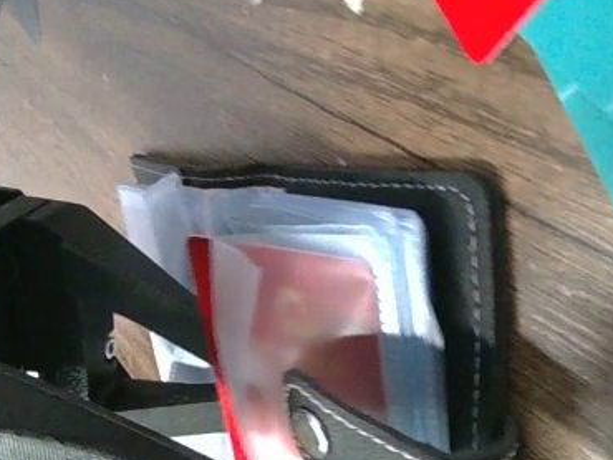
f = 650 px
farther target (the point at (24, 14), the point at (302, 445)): The point at (24, 14).
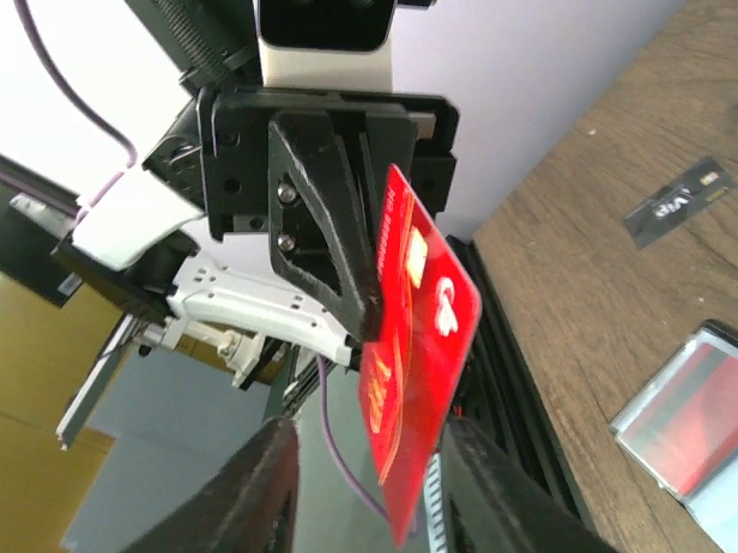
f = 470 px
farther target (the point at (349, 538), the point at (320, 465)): The point at (320, 465).
